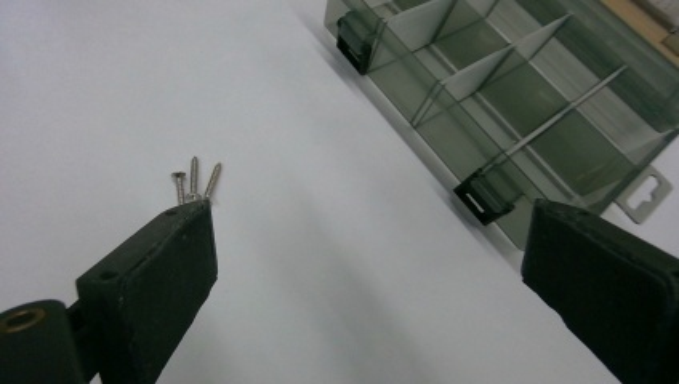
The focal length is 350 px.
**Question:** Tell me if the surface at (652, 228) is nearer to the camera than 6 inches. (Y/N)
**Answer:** N

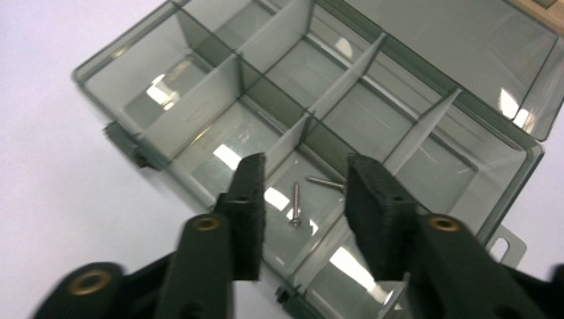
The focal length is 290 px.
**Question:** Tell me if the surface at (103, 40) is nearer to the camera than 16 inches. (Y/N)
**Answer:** Y

